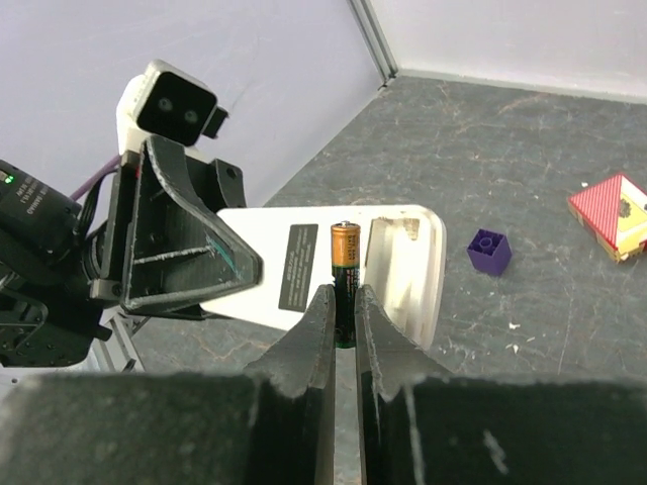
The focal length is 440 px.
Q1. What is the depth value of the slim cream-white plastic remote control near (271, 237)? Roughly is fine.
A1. approx. 20 cm

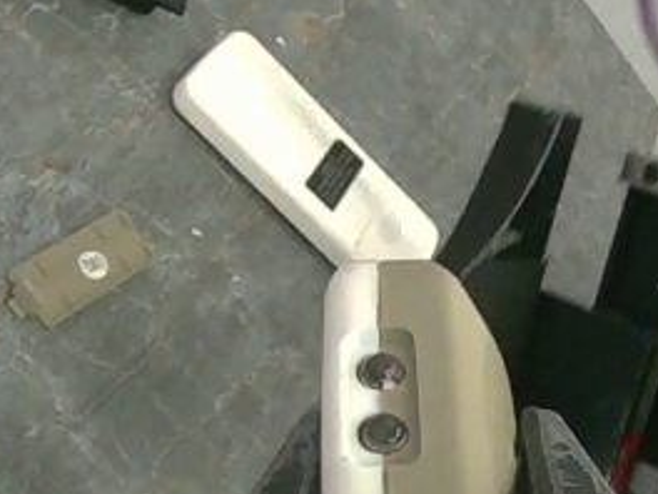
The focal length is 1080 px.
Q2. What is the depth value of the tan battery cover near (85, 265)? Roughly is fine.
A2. approx. 40 cm

